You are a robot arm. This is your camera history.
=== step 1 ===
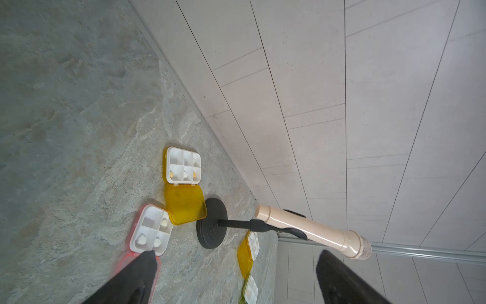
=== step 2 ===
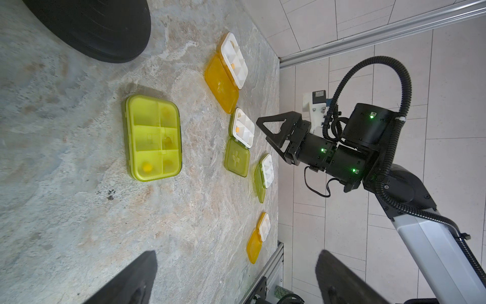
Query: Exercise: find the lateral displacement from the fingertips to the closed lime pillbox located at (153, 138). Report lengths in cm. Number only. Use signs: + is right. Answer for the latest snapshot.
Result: -9.9
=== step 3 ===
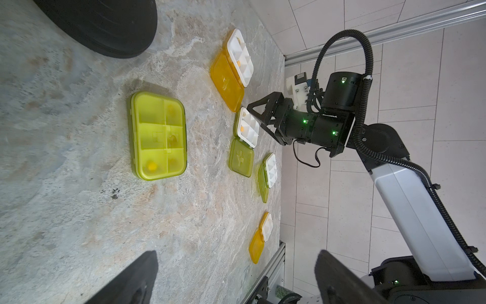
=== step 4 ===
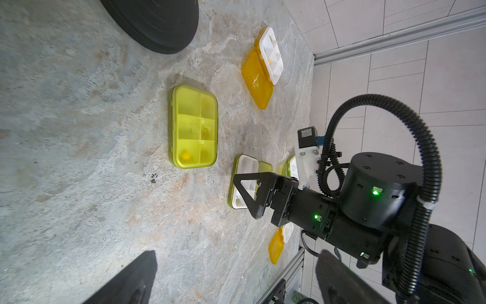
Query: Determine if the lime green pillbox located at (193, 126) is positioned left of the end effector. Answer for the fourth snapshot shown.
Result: yes
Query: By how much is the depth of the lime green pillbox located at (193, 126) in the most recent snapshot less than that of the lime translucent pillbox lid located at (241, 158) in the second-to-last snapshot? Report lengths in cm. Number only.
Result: 17.1
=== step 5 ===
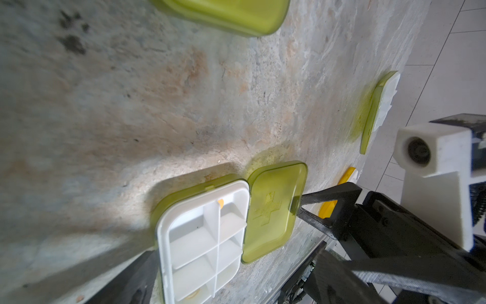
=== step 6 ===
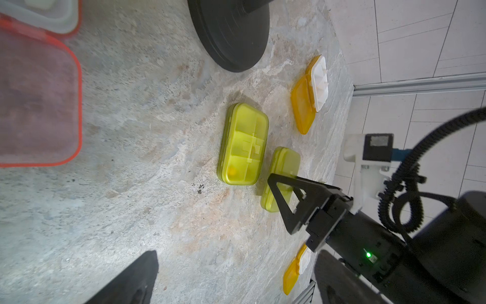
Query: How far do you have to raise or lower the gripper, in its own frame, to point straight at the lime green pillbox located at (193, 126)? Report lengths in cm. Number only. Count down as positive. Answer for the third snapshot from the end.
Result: -2.8
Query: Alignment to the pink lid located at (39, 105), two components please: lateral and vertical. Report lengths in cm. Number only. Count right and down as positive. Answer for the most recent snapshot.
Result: -11.8, -7.0
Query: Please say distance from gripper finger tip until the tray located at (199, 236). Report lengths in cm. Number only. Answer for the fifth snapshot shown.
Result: 2.9
